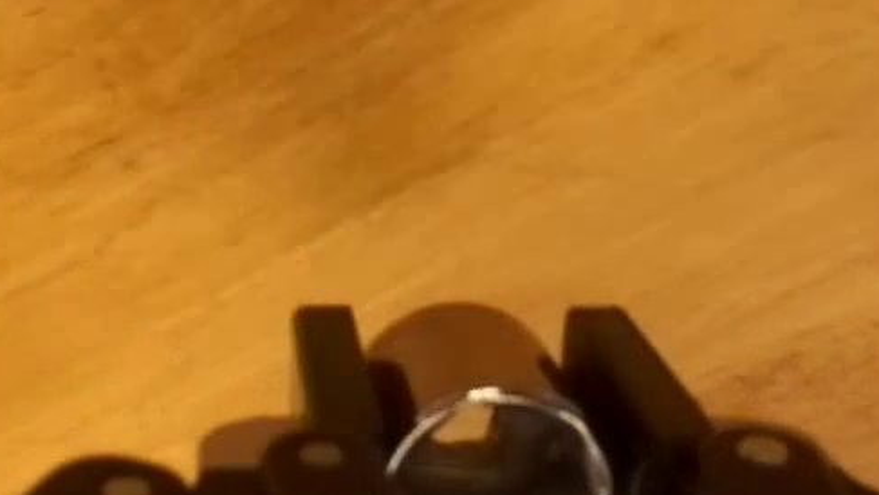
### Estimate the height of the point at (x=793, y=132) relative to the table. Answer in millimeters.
It's 0 mm up.

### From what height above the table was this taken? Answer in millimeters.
The camera is at 197 mm.

